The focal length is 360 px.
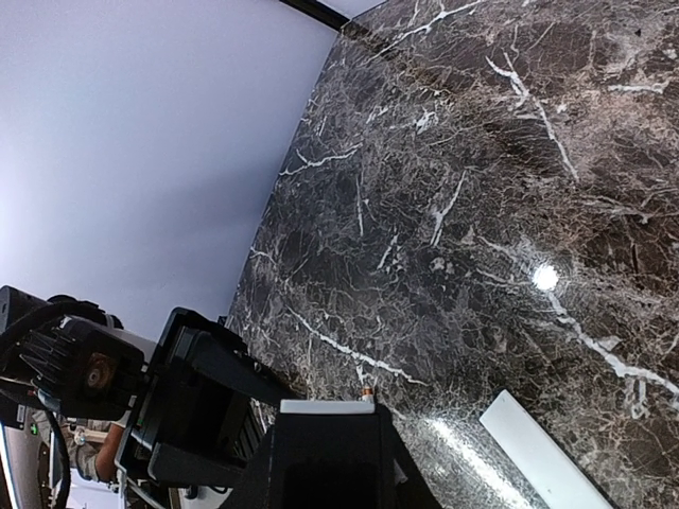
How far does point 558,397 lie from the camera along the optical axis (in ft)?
0.571

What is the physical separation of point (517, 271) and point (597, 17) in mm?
218

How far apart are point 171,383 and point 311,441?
13.0 cm

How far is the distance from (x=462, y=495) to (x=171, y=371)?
8.15 inches

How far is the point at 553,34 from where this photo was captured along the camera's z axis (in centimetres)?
22.6

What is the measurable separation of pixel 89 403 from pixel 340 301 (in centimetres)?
31.0

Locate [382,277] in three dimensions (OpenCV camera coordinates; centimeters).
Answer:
(5.1, 2.1, 35.0)

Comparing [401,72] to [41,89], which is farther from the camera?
[41,89]

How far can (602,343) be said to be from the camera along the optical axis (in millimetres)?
161

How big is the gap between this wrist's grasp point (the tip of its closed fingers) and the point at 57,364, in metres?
0.093

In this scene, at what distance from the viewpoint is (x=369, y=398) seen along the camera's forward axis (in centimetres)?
30.8

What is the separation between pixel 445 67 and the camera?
0.343 m

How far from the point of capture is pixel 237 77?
65.7 cm

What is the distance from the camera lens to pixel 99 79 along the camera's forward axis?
0.545 metres

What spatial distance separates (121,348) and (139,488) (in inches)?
160.75

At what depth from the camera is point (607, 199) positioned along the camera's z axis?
0.176m

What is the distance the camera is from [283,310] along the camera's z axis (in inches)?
20.50

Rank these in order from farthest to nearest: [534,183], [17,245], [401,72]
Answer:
1. [17,245]
2. [401,72]
3. [534,183]

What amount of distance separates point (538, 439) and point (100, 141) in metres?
0.774

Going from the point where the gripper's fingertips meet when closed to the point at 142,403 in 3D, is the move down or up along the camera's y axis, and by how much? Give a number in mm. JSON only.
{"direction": "down", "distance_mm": 25}

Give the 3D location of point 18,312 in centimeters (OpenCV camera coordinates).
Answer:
(-17.0, 3.1, 14.6)

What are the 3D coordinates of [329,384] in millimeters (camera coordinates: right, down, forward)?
(0, 139, 375)

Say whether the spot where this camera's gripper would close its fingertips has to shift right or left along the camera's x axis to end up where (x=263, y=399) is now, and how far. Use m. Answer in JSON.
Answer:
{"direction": "left", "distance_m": 0.030}

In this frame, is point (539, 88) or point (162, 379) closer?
point (162, 379)

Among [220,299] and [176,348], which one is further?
[220,299]

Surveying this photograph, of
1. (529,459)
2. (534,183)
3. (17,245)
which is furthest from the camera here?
(17,245)

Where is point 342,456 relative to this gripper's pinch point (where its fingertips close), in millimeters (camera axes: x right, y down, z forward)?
(2, -15, -34)
